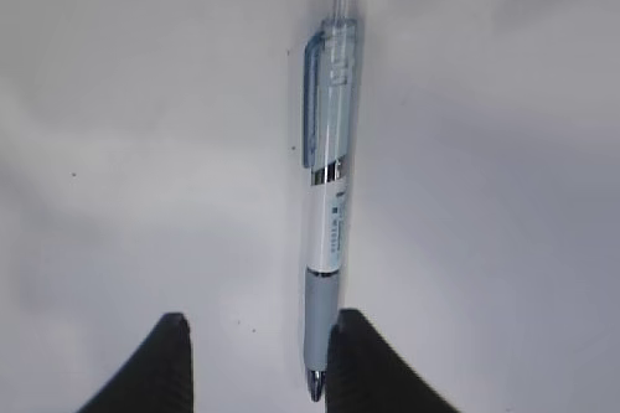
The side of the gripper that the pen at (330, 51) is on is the right.
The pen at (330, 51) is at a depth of 7 in.
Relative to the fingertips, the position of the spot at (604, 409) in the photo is lower.
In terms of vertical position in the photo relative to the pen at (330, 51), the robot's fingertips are further down.
